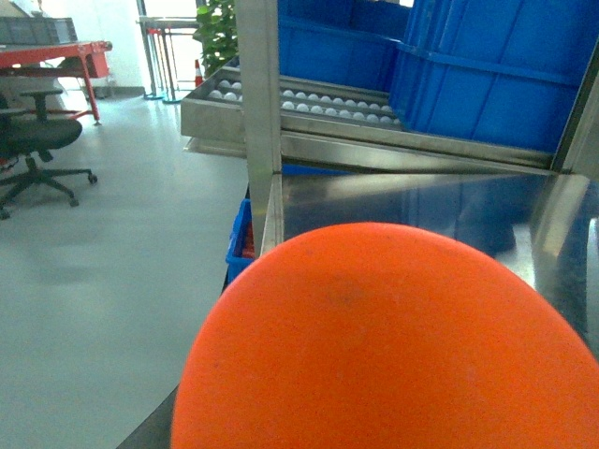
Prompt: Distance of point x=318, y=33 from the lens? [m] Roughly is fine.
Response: In camera coordinates, point x=318, y=33 has a depth of 1.11 m.

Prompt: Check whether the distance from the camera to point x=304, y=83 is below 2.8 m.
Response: yes

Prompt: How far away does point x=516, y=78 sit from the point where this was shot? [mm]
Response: The distance from the camera to point x=516, y=78 is 751 mm.

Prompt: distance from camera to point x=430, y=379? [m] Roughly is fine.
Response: The camera sees point x=430, y=379 at a depth of 0.06 m.

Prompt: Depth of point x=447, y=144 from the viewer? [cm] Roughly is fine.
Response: From the viewpoint of this photo, point x=447, y=144 is 78 cm away.

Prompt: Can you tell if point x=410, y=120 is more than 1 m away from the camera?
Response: no

